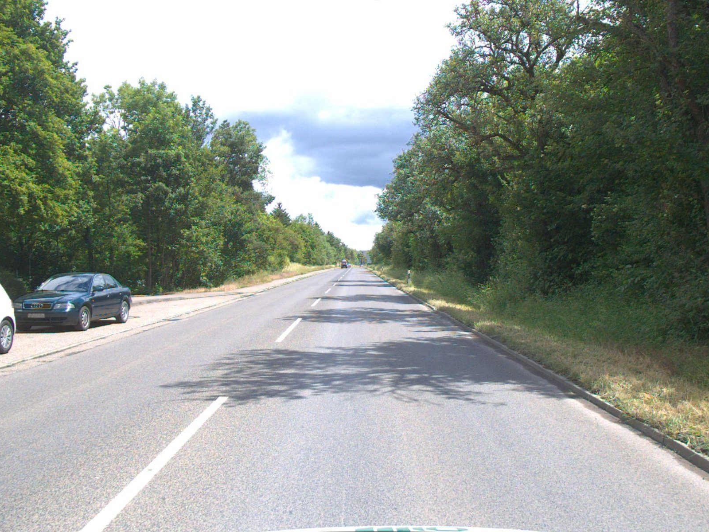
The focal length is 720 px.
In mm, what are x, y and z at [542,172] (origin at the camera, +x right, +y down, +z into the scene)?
(5273, -2488, 19898)

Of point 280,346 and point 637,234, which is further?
point 637,234

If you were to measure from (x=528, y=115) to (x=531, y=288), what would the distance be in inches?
204

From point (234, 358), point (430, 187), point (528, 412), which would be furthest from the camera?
point (430, 187)

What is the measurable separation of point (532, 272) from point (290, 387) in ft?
47.0

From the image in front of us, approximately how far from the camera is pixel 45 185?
34.3 m

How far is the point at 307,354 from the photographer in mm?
12231

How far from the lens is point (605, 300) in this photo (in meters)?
17.6

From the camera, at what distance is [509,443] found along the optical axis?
6082mm

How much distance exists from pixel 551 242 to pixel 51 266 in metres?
38.1

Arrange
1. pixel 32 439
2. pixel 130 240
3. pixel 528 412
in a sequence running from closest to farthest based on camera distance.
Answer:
pixel 32 439
pixel 528 412
pixel 130 240

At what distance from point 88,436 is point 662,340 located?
991cm

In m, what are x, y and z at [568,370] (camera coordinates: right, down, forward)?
(2.91, 1.36, 9.68)

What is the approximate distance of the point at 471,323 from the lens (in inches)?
680

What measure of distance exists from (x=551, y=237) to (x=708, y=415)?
52.5ft

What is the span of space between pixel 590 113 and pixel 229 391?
8.15m

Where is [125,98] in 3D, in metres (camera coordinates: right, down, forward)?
(-13.88, -9.67, 43.80)

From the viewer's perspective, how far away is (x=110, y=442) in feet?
20.4

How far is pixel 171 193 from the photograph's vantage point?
41595 mm

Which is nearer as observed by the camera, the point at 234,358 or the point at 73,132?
the point at 234,358

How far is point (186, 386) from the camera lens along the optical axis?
9.17 metres

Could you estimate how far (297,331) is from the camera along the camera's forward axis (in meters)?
16.3

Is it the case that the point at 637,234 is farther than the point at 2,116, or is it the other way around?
the point at 2,116
